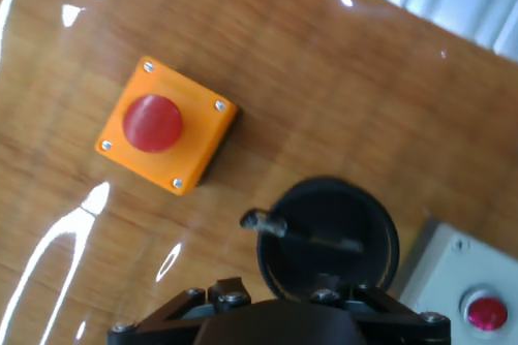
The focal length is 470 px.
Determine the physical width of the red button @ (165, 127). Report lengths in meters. 0.039 meters
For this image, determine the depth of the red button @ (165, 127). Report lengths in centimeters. 30.8 centimeters
